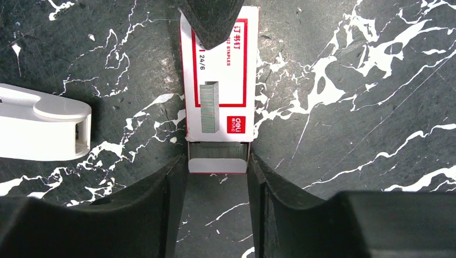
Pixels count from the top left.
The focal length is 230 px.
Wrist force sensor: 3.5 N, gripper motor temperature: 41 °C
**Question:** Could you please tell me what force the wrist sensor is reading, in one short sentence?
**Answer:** The wrist force sensor is reading 3.5 N.

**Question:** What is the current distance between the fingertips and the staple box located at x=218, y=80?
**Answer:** It measures 0.052 meters.

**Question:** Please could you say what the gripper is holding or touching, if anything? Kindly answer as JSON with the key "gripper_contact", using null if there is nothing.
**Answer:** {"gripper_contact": "the near end of a small red and white box"}

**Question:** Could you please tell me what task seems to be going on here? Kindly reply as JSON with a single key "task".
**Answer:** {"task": "handling a small red and white box, possibly opening or closing it"}

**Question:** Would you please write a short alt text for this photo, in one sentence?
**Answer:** A robot gripper reaches toward a small red and white box on a black surface with white marble-like veins.

